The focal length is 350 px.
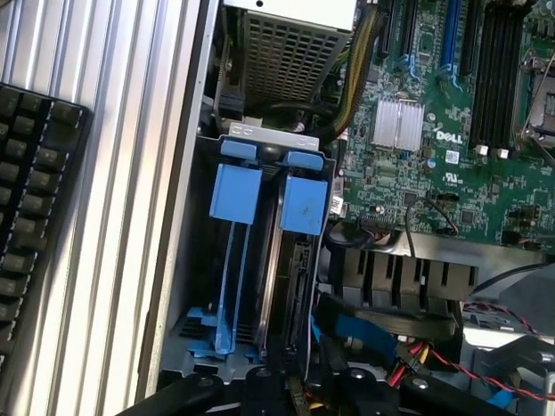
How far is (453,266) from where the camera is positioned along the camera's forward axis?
0.242 metres

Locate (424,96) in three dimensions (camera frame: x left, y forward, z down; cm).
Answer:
(-13.5, 32.2, -10.2)

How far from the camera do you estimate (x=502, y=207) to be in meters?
0.328

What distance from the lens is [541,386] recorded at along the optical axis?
0.591 feet

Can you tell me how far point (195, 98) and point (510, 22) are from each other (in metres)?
0.337

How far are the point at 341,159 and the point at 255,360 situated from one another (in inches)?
5.88

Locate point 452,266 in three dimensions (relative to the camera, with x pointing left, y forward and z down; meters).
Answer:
(-0.121, 0.242, 0.041)

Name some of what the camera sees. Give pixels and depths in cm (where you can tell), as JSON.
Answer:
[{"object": "black keyboard", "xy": [27, 215], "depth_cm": 27.3}, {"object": "blue flat cable", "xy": [361, 332]}, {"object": "disk", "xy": [295, 287], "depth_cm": 17.2}]

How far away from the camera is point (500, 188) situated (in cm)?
32.8

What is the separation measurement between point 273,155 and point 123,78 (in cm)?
21.5

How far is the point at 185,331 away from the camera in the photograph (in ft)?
0.644

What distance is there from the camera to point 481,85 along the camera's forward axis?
12.74 inches

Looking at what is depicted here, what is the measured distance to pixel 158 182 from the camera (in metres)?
0.317

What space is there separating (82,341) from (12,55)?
25.9 cm

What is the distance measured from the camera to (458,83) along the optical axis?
0.325 m

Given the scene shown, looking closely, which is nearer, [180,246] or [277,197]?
[180,246]

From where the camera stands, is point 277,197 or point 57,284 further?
point 57,284

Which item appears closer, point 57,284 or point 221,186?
point 221,186
